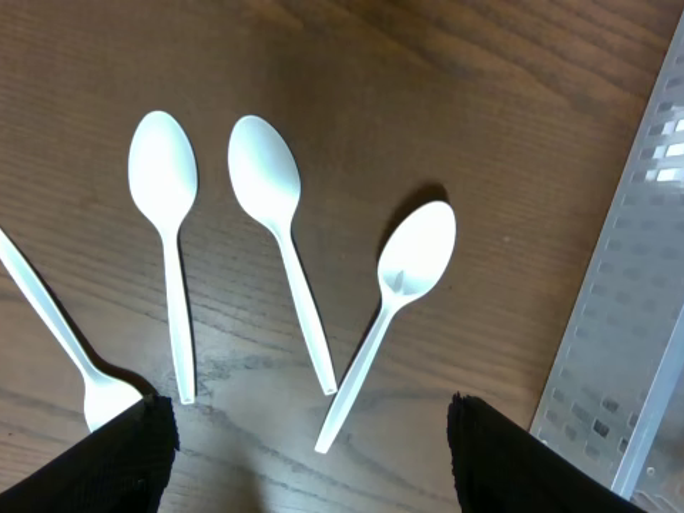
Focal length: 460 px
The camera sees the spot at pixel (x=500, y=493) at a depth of 0.08 metres.
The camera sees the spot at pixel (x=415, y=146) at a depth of 0.27 metres.
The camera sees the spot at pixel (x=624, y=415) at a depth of 0.23 metres.
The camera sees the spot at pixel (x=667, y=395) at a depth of 0.22 metres.
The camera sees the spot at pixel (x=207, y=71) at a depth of 0.25 metres.
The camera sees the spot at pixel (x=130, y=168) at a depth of 0.25 metres.
